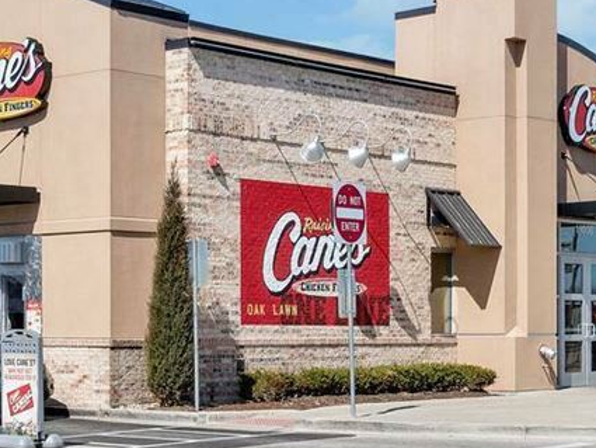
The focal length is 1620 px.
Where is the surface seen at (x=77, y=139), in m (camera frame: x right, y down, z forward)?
(-3.51, -1.34, 25.68)

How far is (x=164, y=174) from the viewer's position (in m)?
26.1

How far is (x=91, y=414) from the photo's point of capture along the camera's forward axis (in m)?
24.9

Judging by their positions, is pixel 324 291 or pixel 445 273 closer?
pixel 324 291

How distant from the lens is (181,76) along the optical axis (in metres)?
26.0

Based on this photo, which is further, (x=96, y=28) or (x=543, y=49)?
(x=543, y=49)

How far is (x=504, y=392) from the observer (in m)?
29.7

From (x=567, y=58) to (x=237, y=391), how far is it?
35.0 feet

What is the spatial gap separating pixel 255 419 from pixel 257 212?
15.2 ft

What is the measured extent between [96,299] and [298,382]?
3.65 meters

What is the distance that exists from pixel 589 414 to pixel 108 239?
7.69m

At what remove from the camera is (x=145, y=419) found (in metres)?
24.2

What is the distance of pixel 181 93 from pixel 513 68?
303 inches

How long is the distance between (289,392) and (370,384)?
5.02ft

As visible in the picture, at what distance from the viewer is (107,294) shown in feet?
82.6

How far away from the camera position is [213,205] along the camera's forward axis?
26.4 meters

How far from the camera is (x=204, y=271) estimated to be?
80.0ft

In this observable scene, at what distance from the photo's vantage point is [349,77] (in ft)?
94.7

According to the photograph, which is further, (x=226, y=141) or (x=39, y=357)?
(x=226, y=141)

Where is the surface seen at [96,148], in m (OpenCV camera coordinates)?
(-3.17, -1.19, 25.32)

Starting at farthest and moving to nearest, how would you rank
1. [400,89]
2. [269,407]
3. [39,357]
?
[400,89], [269,407], [39,357]

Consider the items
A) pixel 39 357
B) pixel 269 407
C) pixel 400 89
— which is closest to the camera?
pixel 39 357

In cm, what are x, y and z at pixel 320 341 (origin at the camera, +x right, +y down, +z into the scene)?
(38, 203, 2824)
